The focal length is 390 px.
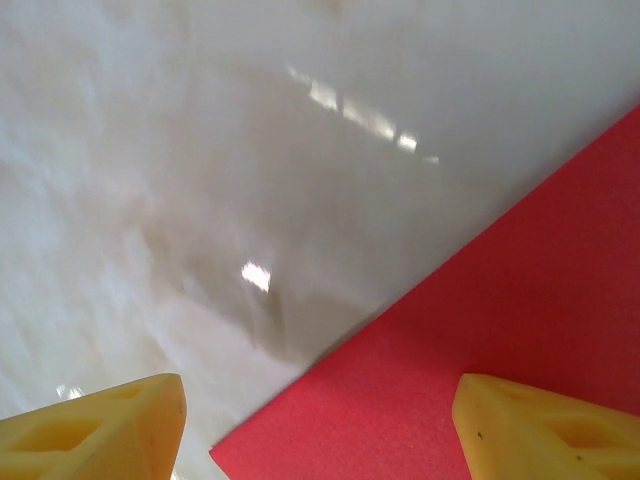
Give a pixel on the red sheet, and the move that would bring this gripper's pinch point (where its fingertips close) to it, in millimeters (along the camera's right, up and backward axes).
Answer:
(480,330), offset (35, 16, 6)

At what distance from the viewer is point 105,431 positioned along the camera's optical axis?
65mm

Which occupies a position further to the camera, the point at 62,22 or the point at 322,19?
the point at 62,22

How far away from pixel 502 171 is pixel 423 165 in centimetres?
1.5

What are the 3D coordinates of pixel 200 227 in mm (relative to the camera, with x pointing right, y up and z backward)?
(-32, 5, -105)

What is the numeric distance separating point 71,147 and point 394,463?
127mm

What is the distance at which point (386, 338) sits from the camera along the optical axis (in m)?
0.095

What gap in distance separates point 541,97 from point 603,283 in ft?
0.125

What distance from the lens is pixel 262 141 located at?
9.3 centimetres

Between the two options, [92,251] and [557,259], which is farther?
[92,251]

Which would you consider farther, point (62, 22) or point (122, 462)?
point (62, 22)

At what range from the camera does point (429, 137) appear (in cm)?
8.0

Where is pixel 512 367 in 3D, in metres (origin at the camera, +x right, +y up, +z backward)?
(0.043, -0.027, -0.087)

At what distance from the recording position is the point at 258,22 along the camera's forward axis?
3.38 inches

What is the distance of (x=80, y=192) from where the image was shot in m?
0.117

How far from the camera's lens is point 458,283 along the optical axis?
0.086 m

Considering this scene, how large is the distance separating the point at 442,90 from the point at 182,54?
0.062m

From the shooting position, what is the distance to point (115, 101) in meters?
0.104
